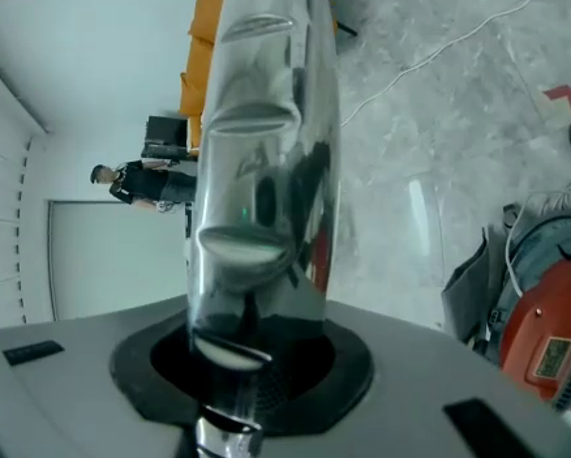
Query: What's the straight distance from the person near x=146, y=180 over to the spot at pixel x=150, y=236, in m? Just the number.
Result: 1.06
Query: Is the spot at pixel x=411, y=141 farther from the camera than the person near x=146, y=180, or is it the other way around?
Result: person near x=146, y=180
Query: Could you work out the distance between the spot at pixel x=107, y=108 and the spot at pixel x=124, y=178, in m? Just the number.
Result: 0.97
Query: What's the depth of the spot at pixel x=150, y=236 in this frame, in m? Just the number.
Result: 2.42
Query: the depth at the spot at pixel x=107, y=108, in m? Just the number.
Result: 1.46
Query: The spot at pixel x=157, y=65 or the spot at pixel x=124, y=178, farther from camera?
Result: spot at pixel x=124, y=178
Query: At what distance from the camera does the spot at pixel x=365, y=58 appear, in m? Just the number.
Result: 0.71
